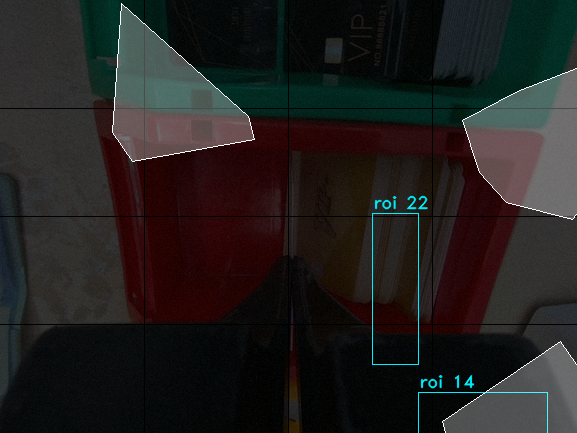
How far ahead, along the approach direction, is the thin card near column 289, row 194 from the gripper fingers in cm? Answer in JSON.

{"estimate_cm": 6}

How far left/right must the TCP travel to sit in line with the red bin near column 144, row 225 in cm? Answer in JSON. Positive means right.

{"right_cm": -7}

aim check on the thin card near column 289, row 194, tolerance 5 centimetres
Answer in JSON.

{"estimate": true}

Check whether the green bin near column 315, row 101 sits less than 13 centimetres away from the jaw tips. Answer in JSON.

{"estimate": true}

